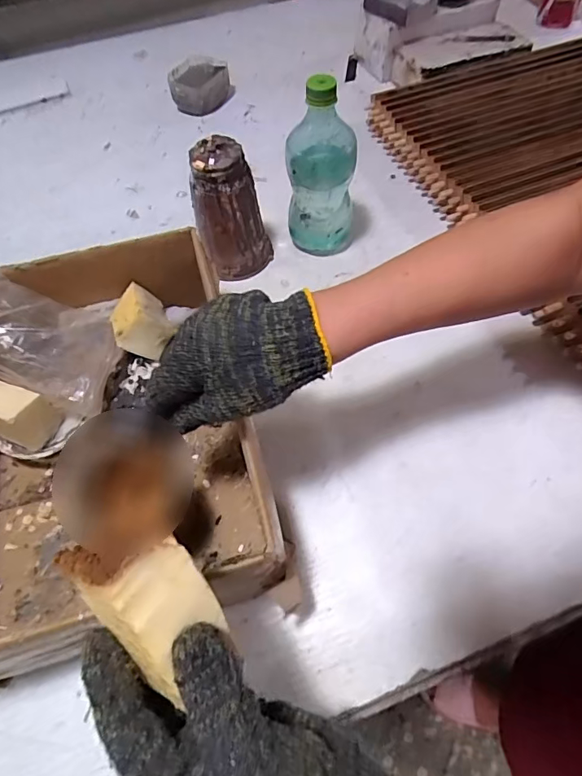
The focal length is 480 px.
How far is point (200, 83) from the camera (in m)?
0.788
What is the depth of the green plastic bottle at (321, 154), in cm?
53.6
